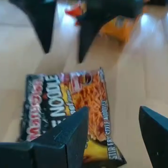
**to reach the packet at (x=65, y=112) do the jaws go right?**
No.

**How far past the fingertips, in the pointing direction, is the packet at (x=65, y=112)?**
~6.4 centimeters.

